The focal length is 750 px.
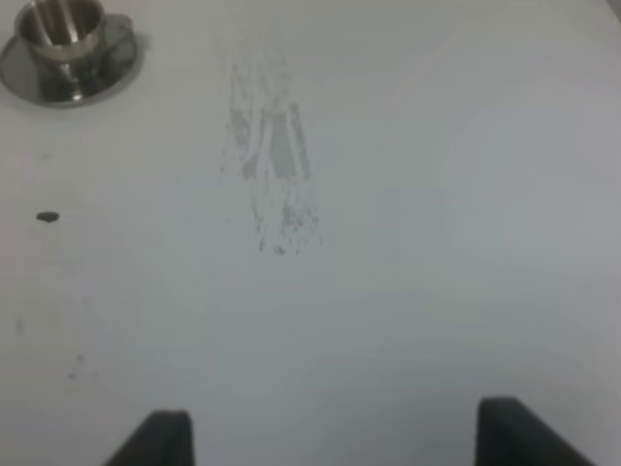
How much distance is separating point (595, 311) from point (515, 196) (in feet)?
0.278

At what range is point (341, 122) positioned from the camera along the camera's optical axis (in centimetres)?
48.9

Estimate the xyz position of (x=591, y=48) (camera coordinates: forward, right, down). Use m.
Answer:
(0.528, 0.193, -0.126)

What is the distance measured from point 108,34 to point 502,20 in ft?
0.904

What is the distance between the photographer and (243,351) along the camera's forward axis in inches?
15.27

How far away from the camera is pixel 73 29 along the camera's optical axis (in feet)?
1.674

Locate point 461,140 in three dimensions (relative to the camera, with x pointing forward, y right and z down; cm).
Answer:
(47.7, 9.5, -5.8)

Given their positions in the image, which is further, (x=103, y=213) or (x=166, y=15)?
(x=166, y=15)

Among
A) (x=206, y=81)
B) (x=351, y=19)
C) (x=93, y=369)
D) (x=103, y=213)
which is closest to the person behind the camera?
(x=93, y=369)

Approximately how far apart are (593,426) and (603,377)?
0.092 ft

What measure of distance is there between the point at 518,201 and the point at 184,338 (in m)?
0.209

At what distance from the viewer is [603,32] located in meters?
0.539

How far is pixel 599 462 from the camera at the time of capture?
352 millimetres

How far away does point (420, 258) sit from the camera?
0.423 metres

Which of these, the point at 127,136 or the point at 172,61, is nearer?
the point at 127,136

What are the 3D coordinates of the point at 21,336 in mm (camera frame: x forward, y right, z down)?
(395, -151, 54)

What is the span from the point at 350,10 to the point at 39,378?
338 millimetres

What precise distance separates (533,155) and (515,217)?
0.171ft

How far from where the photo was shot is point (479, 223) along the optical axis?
1.436 feet

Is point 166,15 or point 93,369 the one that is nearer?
point 93,369

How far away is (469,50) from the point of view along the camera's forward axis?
52.9 centimetres

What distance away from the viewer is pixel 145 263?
42.3 centimetres

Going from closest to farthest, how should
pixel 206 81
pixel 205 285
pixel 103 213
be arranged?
pixel 205 285 → pixel 103 213 → pixel 206 81
